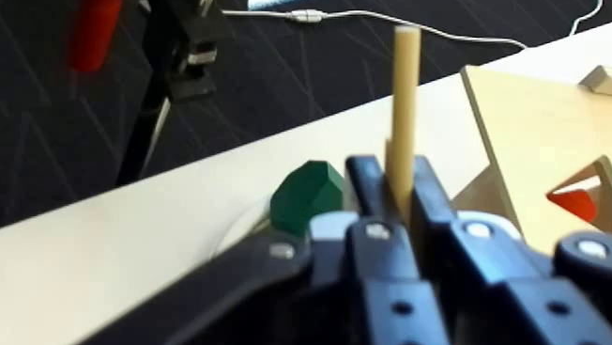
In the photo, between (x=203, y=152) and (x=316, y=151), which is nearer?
(x=316, y=151)

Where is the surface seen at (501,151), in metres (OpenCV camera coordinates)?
(0.078, -0.009, 0.282)

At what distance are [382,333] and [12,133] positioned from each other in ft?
4.119

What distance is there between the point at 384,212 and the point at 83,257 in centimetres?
21.4

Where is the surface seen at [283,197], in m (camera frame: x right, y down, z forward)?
(-0.012, 0.013, 0.350)

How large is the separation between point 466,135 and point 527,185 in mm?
204

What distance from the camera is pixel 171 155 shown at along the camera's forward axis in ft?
4.364

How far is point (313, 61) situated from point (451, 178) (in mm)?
1219

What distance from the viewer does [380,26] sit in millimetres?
1811

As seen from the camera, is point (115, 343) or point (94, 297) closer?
point (115, 343)

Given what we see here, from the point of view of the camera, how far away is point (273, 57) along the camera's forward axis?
1.588 meters

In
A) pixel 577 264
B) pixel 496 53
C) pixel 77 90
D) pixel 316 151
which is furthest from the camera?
pixel 496 53

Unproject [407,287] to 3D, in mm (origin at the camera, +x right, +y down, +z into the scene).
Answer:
(15, 17, 106)

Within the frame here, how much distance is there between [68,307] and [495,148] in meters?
0.193

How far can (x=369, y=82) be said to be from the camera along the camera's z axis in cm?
168.0

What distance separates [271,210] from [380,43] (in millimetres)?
1481

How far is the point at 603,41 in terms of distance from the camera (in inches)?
24.22

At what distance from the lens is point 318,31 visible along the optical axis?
170.2 cm

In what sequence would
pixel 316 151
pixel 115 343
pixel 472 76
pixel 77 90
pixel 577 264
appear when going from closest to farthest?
pixel 115 343, pixel 577 264, pixel 472 76, pixel 316 151, pixel 77 90

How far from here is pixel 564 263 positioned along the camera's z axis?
122 millimetres

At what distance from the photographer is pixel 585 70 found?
1.896 ft

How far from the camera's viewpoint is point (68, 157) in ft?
4.067

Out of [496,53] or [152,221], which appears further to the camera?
[496,53]
